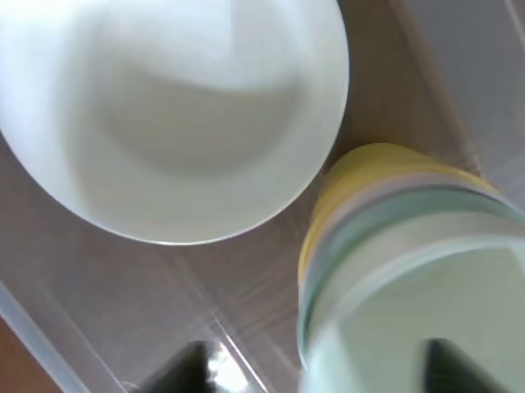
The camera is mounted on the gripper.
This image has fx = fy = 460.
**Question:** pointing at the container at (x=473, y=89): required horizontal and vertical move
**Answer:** 7.4 cm to the right, 2.3 cm up.

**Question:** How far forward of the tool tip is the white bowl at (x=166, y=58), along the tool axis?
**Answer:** 12.4 cm.

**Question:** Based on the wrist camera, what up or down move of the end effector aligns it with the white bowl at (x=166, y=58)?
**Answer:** 4.2 cm up.

